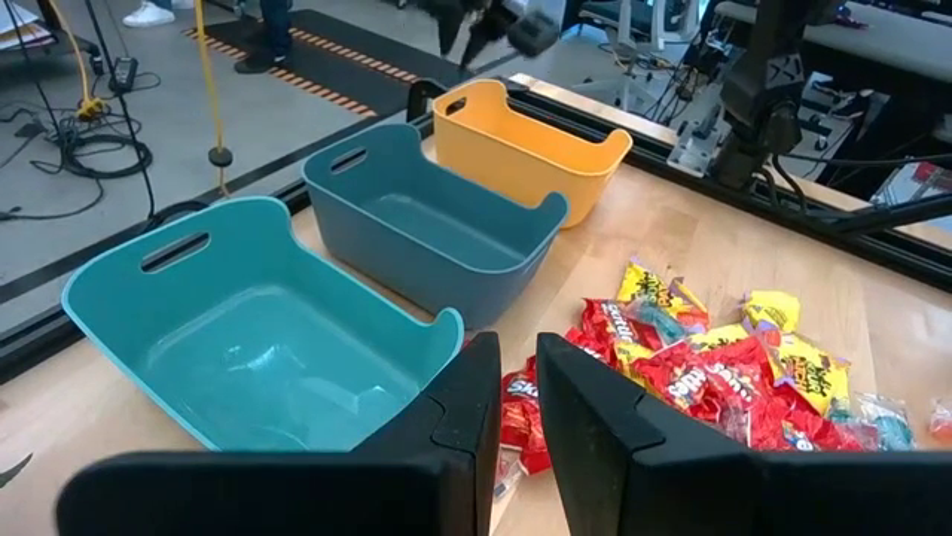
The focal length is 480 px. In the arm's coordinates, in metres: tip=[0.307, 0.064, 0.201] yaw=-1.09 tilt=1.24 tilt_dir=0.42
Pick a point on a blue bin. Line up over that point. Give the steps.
Blue bin: pixel (441, 255)
Going straight down, the gripper lands: below the picture
Offset right in the picture: about -0.018 m
Offset up in the picture: about 0.191 m
Picture right, in the arm's axes = (cos(yaw), sin(yaw)) = (cos(-1.09), sin(-1.09)) = (0.462, -0.887)
Picture up, in the arm's axes = (-sin(yaw), cos(yaw)) = (0.887, 0.462)
Move = offset right * picture right + offset up * picture up = -0.018 * (0.462, -0.887) + 0.191 * (0.887, 0.462) = (0.161, 0.104) m
Target = tip + move = (0.307, 0.064) + (0.161, 0.104) = (0.468, 0.168) m
Distance to move = sqrt(0.161^2 + 0.104^2) = 0.192 m
Lined up to begin with (within 0.02 m)? 0.192 >= 0.02, so no
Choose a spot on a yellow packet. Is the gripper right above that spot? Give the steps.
Yellow packet: pixel (814, 372)
Going straight down, the gripper lands: below the picture
Offset right in the picture: about 0.307 m
Offset up in the picture: about 0.187 m
Picture right, in the arm's axes = (cos(yaw), sin(yaw)) = (cos(-1.09), sin(-1.09)) = (0.462, -0.887)
Picture up, in the arm's axes = (-sin(yaw), cos(yaw)) = (0.887, 0.462)
Move = offset right * picture right + offset up * picture up = 0.307 * (0.462, -0.887) + 0.187 * (0.887, 0.462) = (0.308, -0.186) m
Target = tip + move = (0.307, 0.064) + (0.308, -0.186) = (0.615, -0.122) m
Distance to move = sqrt(0.308^2 + (-0.186)^2) = 0.360 m
Lined up (within 0.02 m)? 0.360 >= 0.02, so no
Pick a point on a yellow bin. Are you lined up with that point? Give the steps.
Yellow bin: pixel (500, 148)
Going straight down, the gripper lands: below the picture
Offset right in the picture: about 0.028 m
Offset up in the picture: about 0.374 m
Picture right, in the arm's axes = (cos(yaw), sin(yaw)) = (cos(-1.09), sin(-1.09)) = (0.462, -0.887)
Picture up, in the arm's axes = (-sin(yaw), cos(yaw)) = (0.887, 0.462)
Move = offset right * picture right + offset up * picture up = 0.028 * (0.462, -0.887) + 0.374 * (0.887, 0.462) = (0.345, 0.148) m
Target = tip + move = (0.307, 0.064) + (0.345, 0.148) = (0.652, 0.212) m
Distance to move = sqrt(0.345^2 + 0.148^2) = 0.375 m
Lined up (within 0.02 m)? 0.375 >= 0.02, so no
